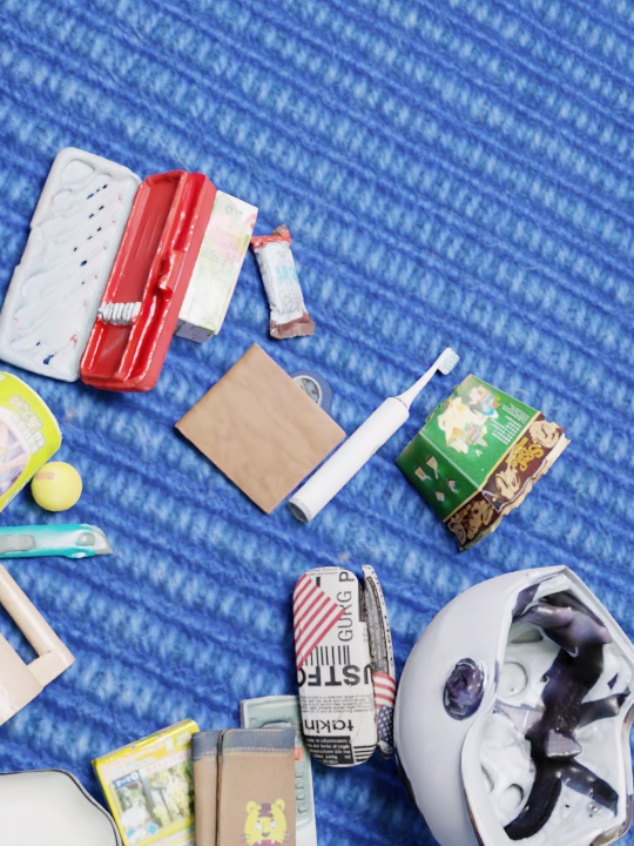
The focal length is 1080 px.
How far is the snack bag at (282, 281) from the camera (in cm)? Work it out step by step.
Edge pixels: (276, 227), (303, 336)
Actual span ≈ 10.1 cm
Span in pixels = sqrt((303 - 276)^2 + (336 - 227)^2) = 112 px
Depth = focal length * actual span / span in pixels = 1080 * 10.1 / 112 = 97.4 cm
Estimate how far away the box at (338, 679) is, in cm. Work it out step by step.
Edge pixels: (338, 567), (352, 767)
Actual span ≈ 16.9 cm
Span in pixels = sqrt((352 - 338)^2 + (767 - 567)^2) = 200 px
Depth = focal length * actual span / span in pixels = 1080 * 16.9 / 200 = 91.3 cm
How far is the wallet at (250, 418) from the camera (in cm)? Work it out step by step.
Edge pixels: (214, 383), (308, 475)
Actual span ≈ 11.3 cm
Span in pixels = sqrt((308 - 214)^2 + (475 - 383)^2) = 132 px
Depth = focal length * actual span / span in pixels = 1080 * 11.3 / 132 = 92.5 cm
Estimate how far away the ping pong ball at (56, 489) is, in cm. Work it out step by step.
Edge pixels: (30, 485), (83, 485)
Actual span ≈ 4.3 cm
Span in pixels = 83 - 30 = 53 px
Depth = focal length * actual span / span in pixels = 1080 * 4.3 / 53 = 87.6 cm
